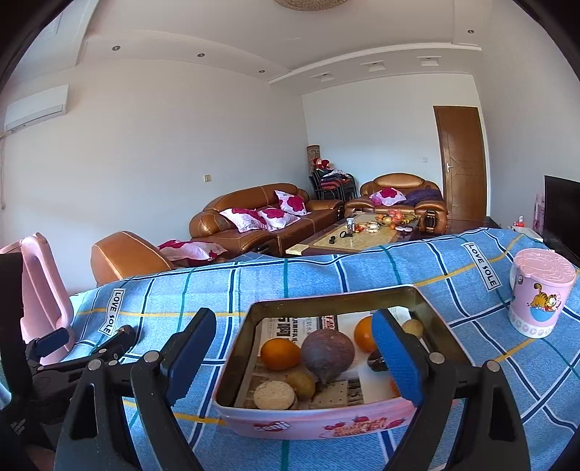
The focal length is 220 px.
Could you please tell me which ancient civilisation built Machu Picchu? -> Machu Picchu was built by the Inca civilisation.
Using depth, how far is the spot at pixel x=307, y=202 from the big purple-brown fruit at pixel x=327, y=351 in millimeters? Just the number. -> 3476
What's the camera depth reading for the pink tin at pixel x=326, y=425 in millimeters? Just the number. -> 117
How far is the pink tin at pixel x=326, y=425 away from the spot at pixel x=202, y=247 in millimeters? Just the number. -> 1434
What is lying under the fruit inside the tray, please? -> Sheets of newspaper.
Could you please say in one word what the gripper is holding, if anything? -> Nothing
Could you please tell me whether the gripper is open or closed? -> It is open.
